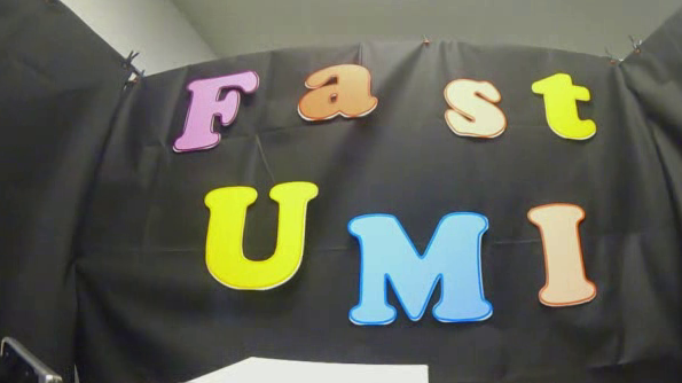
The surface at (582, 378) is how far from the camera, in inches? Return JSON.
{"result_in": 25.7}
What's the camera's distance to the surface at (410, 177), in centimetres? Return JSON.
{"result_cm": 94.6}
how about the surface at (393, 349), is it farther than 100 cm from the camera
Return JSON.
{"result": false}
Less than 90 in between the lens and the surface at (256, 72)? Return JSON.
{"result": true}
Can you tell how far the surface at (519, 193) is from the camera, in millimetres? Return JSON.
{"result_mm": 887}
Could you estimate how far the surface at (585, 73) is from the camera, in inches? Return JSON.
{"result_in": 39.5}
